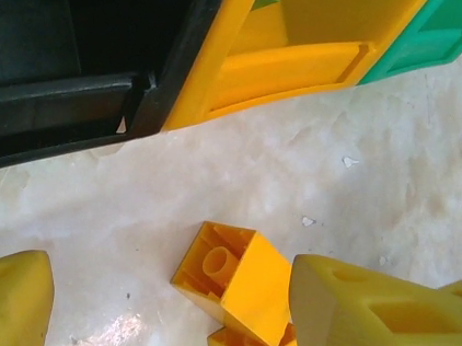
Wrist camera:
- the yellow legos at (239, 280) distance (gripper tips): 3.1 inches
